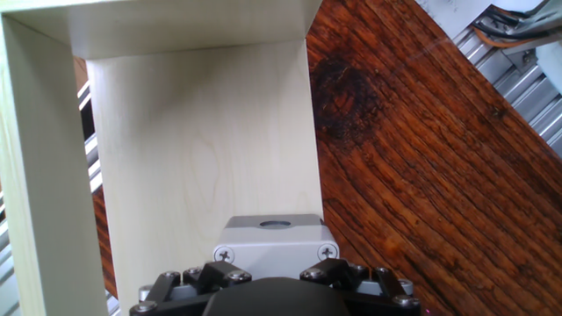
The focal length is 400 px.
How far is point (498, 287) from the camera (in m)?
0.604
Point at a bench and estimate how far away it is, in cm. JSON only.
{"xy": [421, 150], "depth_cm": 58.5}
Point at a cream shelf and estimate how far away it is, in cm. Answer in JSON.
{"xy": [197, 150], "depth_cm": 30.7}
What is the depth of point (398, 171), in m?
0.585
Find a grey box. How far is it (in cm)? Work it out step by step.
Location: (275, 244)
Opposite edges: (215, 247), (337, 245)
Apparent size = √((337 - 215)² + (247 - 245)²) = 122 px
Physical size ≈ 7.3 cm
Depth = focal length · physical size / apparent size = 400 · 7.3 / 122 = 23.9 cm
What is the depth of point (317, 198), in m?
0.314
